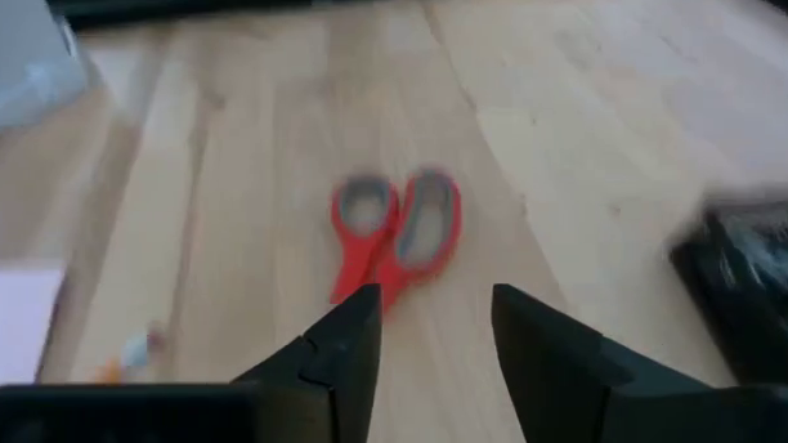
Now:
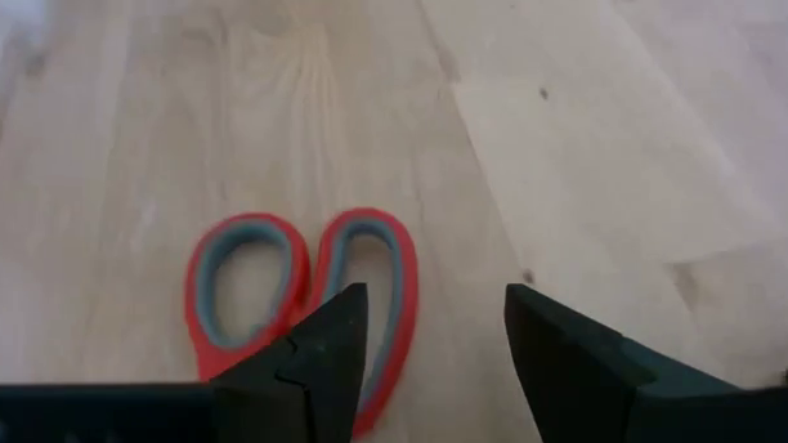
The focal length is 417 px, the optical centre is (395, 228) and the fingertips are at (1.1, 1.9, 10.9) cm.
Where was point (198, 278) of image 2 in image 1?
[340, 206]
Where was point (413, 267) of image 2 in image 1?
[458, 204]
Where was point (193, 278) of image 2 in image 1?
[337, 206]
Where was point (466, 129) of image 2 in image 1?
[484, 136]
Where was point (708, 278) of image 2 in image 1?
[628, 209]
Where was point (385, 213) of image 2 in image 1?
[442, 177]
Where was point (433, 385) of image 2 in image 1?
[475, 263]
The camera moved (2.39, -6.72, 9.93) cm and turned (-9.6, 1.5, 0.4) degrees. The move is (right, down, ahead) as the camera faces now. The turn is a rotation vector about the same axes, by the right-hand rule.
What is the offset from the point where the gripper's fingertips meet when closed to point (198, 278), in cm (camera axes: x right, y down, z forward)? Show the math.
In image 1: (340, 206)
Lens distortion: small
Corrected for the turn = (340, 206) rotated by (9.6, -1.5, -0.4) degrees = (327, 135)
Parallax in y = 135 - 278 = -143 px
Pixels from centre = 135 - 228 = -93 px
Depth = (focal length * move down - pixels from centre * move ahead) / parallax = (417 * (-6.72) - (-93) * 9.93) / (-143) = (-2802.24 - (-923.49)) / (-143) = -1878.75 / (-143) = 13.1 cm
Right of the camera = (x - centre x) * depth / focal length = (198 - 395) * 13.1 / 417 = -6.2 cm
Down from the camera = (y - centre y) * depth / focal length = (278 - 228) * 13.1 / 417 = 1.6 cm
Offset = (right, down, depth) - fingertips = (-6.2, 1.6, 13.1) - (1.1, 1.9, 10.9) = (-7.3, -0.3, 2.2) cm
Would closing now pinch that exact spot? no
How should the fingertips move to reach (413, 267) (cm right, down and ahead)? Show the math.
In image 1: (458, 204)
Lens distortion: small
Corrected for the turn = (458, 204) rotated by (9.6, -1.5, -0.4) degrees = (448, 132)
Parallax in y = 132 - 267 = -135 px
Pixels from centre = 132 - 228 = -96 px
Depth = (focal length * move down - pixels from centre * move ahead) / parallax = (417 * (-6.72) - (-96) * 9.93) / (-135) = (-2802.24 - (-953.28)) / (-135) = -1848.96 / (-135) = 13.7 cm
Right of the camera = (x - centre x) * depth / focal length = (413 - 395) * 13.7 / 417 = 0.6 cm
Down from the camera = (y - centre y) * depth / focal length = (267 - 228) * 13.7 / 417 = 1.3 cm
Offset = (right, down, depth) - fingertips = (0.6, 1.3, 13.7) - (1.1, 1.9, 10.9) = (-0.5, -0.6, 2.8) cm
Would closing now pinch that exact spot? no
